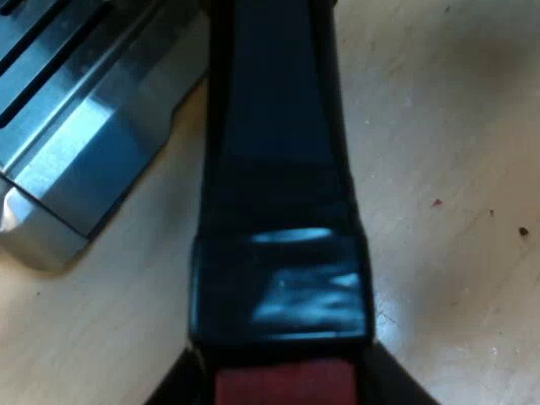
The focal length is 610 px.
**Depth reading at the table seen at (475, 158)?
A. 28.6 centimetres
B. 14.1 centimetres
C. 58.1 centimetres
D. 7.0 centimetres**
A.

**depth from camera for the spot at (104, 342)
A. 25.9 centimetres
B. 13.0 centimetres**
A.

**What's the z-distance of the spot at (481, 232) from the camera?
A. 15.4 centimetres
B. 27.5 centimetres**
B.

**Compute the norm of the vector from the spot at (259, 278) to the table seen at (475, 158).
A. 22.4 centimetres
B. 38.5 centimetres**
A.

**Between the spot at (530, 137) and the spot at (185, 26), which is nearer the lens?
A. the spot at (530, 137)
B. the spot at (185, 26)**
B.

